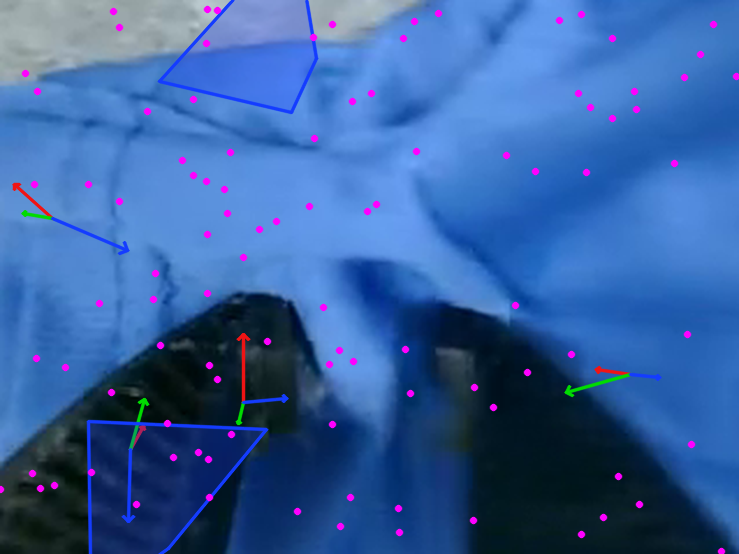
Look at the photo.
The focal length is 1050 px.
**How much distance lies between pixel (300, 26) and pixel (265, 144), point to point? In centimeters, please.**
About 1.3 centimeters

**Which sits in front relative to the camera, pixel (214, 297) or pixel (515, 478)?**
Pixel (515, 478)

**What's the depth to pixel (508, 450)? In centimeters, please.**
About 10.2 centimeters

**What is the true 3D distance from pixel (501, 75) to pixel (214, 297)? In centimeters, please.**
About 4.4 centimeters

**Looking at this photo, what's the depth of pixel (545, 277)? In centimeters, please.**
About 11.2 centimeters

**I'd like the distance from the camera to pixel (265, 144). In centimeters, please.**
About 10.6 centimeters

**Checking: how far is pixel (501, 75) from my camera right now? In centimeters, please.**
About 9.7 centimeters

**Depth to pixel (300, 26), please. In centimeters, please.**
About 10.0 centimeters

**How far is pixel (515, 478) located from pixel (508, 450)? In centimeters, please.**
About 0.4 centimeters

